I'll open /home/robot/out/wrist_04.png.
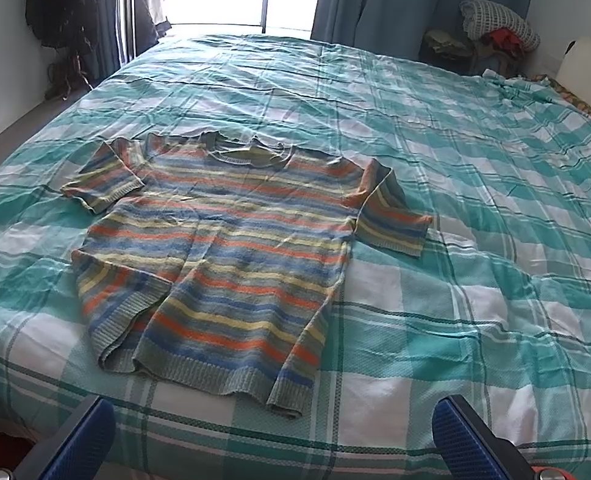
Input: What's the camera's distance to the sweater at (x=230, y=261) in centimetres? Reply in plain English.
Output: Relative to the camera, the sweater at (x=230, y=261) sits at a depth of 44.9 centimeters.
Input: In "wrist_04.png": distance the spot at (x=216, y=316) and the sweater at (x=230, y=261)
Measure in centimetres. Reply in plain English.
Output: The Euclidean distance from the spot at (x=216, y=316) to the sweater at (x=230, y=261) measures 8.9 centimeters.
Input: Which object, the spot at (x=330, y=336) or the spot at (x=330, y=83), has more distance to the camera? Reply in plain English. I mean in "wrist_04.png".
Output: Of the spot at (x=330, y=336) and the spot at (x=330, y=83), the more remote from the camera is the spot at (x=330, y=83).
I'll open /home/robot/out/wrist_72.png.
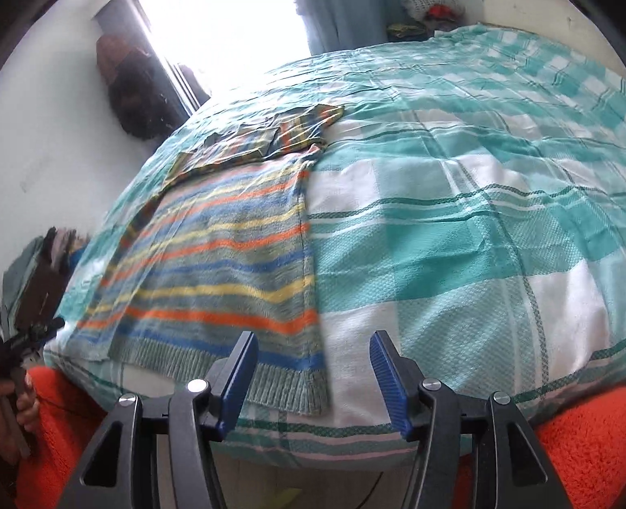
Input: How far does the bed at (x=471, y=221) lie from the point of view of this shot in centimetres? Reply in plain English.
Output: The range from the camera to the bed at (x=471, y=221) is 16.3 centimeters.
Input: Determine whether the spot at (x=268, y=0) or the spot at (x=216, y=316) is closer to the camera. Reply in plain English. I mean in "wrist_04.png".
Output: Weighing the spot at (x=268, y=0) against the spot at (x=216, y=316) for camera distance, the nearer is the spot at (x=216, y=316).
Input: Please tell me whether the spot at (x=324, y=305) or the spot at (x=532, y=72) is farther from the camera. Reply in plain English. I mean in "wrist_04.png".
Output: Between the spot at (x=324, y=305) and the spot at (x=532, y=72), the object deeper in the scene is the spot at (x=532, y=72).
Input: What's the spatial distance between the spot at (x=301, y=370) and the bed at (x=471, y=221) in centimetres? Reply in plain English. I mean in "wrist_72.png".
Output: From the spot at (x=301, y=370) to the bed at (x=471, y=221) it is 16.3 centimeters.
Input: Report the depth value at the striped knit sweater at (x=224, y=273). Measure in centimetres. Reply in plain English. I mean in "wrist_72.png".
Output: The distance between the lens and the striped knit sweater at (x=224, y=273) is 20.2 centimeters.
